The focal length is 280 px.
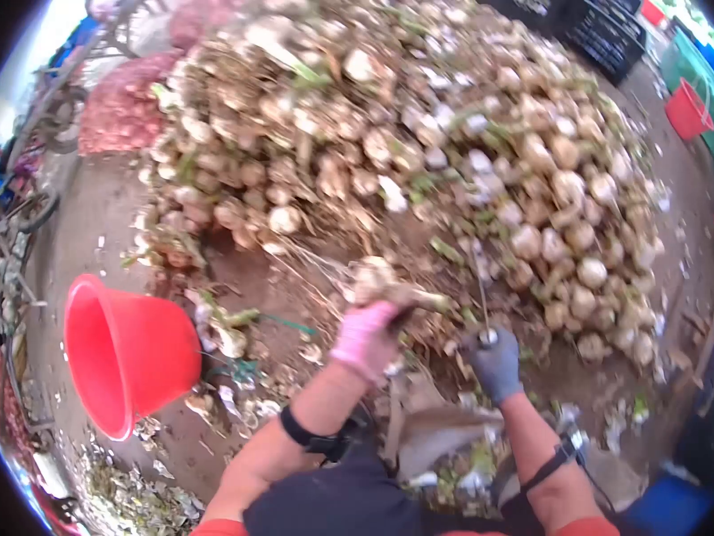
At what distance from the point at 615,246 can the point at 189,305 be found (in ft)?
2.948

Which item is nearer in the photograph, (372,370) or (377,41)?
(372,370)

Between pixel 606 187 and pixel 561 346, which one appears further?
pixel 561 346

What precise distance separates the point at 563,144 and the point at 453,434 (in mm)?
552

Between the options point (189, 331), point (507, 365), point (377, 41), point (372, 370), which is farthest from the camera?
point (189, 331)

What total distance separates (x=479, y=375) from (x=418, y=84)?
589 millimetres

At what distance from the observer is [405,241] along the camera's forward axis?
49.0cm

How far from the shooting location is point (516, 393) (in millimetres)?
302

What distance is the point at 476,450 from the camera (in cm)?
38.8

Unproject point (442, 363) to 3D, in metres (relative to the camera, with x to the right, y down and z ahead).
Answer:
(0.147, 0.169, 0.444)

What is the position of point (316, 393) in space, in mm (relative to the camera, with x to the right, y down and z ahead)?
(-45, 135, 272)

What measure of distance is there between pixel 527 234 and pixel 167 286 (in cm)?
81.2

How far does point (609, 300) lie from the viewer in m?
0.324

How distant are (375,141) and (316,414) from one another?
1.364 feet

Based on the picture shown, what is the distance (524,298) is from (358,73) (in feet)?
1.617

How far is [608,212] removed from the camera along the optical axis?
0.313 meters

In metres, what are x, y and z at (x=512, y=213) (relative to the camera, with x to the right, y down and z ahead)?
(0.281, -0.098, 0.433)

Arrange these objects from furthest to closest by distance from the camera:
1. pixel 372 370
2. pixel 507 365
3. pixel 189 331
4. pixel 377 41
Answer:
pixel 189 331
pixel 377 41
pixel 507 365
pixel 372 370

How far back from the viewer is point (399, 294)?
30.4 centimetres

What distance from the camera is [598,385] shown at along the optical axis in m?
0.389

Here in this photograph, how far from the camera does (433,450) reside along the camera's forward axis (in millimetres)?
413

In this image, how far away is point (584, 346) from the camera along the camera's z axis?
0.386 m
